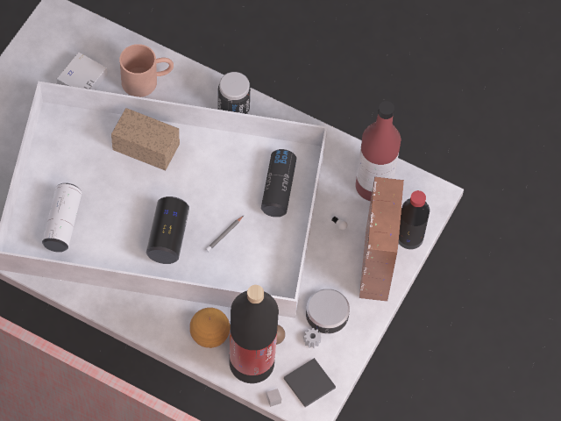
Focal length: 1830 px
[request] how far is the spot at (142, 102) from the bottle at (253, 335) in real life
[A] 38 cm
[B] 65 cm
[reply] [B]
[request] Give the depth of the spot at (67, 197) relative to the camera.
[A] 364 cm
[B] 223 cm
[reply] [A]
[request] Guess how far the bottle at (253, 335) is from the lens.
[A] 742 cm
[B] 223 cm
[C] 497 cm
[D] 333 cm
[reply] [D]
